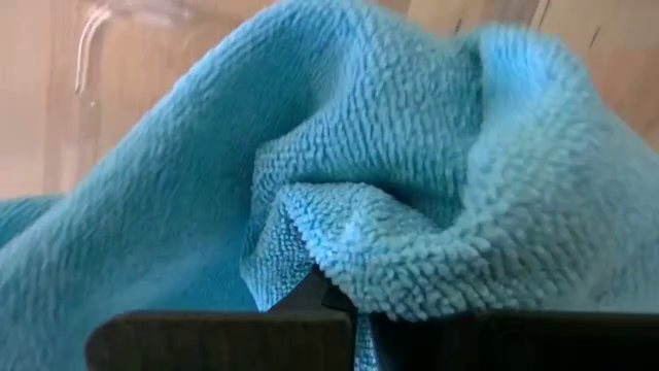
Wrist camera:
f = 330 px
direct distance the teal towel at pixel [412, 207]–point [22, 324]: 9.5 centimetres
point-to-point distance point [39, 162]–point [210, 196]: 10.6 centimetres
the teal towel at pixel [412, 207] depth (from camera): 7.8 centimetres
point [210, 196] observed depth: 9.3 centimetres
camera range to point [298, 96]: 8.9 centimetres
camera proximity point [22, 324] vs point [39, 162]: Point [22, 324]
